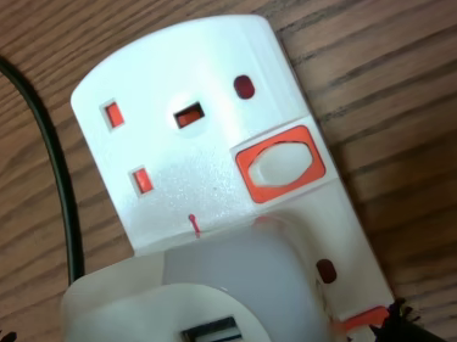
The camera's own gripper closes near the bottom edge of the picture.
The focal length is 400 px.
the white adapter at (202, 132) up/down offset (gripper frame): 4.0cm up
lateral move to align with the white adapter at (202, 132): 0.5cm right
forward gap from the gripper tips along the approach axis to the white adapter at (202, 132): 3.7cm
